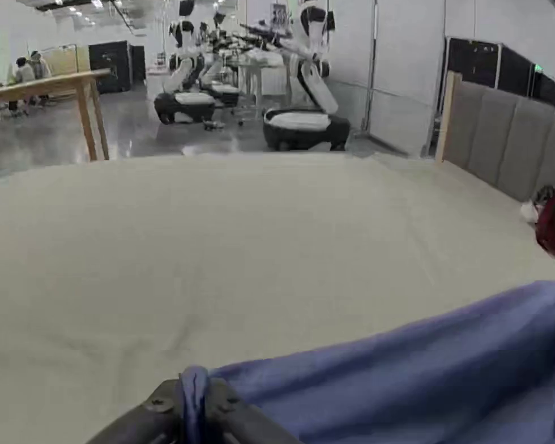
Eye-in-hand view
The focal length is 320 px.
How far off is the spot at pixel (253, 43) from whoever took this picture?
[A] 4.455 meters
[B] 2.585 meters
[B] 2.585 meters
Which has the larger distance to the camera, the spot at pixel (88, 199) or the spot at pixel (398, 129)?
[A] the spot at pixel (398, 129)
[B] the spot at pixel (88, 199)
[A] the spot at pixel (398, 129)
Which is closest to the camera between the spot at pixel (344, 323) and the spot at pixel (375, 48)?
[A] the spot at pixel (375, 48)
[B] the spot at pixel (344, 323)
[B] the spot at pixel (344, 323)
Using depth, how far is the spot at pixel (279, 300) from the spot at pixel (179, 368)?
[A] 0.173 meters
[B] 0.355 meters
[C] 0.729 meters
[A] 0.173 meters
